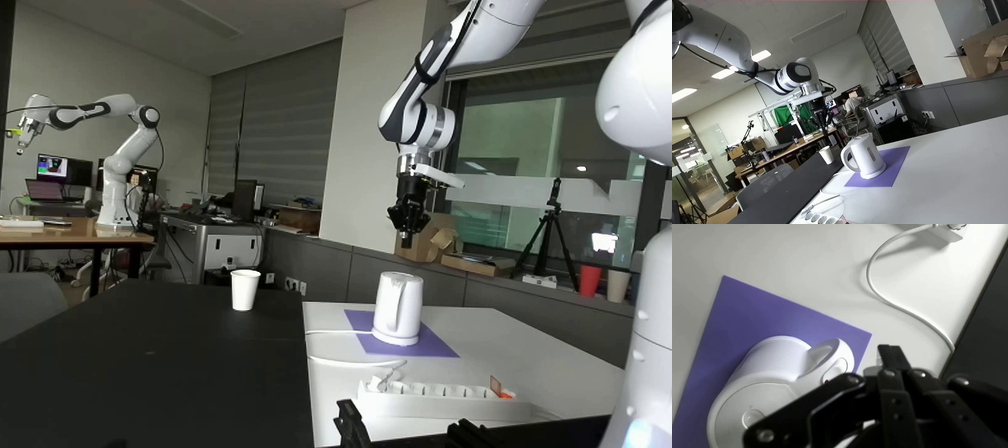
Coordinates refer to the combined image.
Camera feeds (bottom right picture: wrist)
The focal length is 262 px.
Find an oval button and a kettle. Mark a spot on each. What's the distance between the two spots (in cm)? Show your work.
Oval button: pixel (836, 368), depth ≈ 28.3 cm
Kettle: pixel (756, 404), depth ≈ 26.3 cm
Gap in the image plane ≈ 8.7 cm
Depth gap = 28.3 - 26.3 = 2.0 cm
Total distance = √(gap in the image plane² + depth gap²) = √(8.7² + 2.0²) = 8.9 cm
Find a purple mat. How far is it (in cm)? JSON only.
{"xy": [734, 307], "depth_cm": 41.6}
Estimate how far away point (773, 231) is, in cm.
40.5
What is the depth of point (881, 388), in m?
0.112
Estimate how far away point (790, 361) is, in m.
0.311
